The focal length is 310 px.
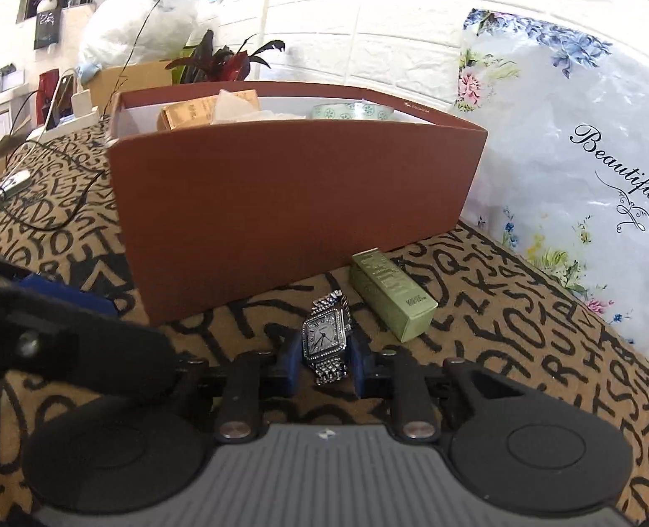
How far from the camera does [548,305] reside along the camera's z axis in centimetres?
21.5

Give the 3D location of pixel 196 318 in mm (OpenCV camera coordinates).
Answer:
(-75, 32, 171)

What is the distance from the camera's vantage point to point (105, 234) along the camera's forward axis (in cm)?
21.5

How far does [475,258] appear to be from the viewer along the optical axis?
25.7 cm

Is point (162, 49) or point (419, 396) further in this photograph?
point (162, 49)

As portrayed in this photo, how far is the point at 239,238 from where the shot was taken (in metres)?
0.157

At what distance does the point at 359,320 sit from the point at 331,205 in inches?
2.76

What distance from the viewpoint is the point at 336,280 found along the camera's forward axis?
0.214 meters

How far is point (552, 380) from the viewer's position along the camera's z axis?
15.3 cm

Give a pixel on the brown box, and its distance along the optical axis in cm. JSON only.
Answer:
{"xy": [285, 193], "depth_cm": 15.2}

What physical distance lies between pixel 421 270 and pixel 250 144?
0.160 m

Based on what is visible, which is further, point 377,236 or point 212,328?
point 377,236

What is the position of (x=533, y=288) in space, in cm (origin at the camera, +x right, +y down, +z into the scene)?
(18.4, 2.2, 23.1)

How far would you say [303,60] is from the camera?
52.2cm

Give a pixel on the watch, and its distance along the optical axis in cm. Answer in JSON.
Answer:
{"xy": [327, 341], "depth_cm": 14.4}

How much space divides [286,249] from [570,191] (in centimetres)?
27.9

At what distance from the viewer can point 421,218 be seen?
0.817 feet

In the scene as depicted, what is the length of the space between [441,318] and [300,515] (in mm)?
177

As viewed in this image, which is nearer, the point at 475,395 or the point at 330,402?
the point at 475,395
